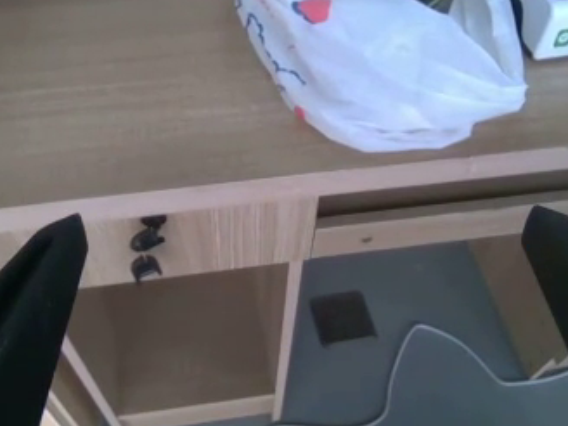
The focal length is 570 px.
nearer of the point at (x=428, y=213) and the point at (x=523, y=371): The point at (x=428, y=213)
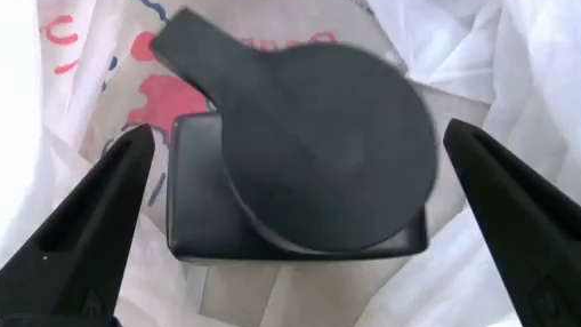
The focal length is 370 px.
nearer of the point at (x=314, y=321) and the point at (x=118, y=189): The point at (x=118, y=189)
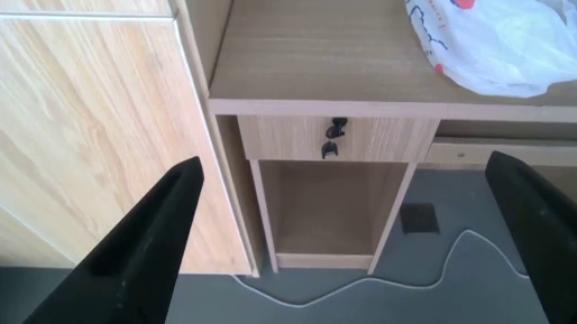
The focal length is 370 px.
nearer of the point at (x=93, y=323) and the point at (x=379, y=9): The point at (x=93, y=323)
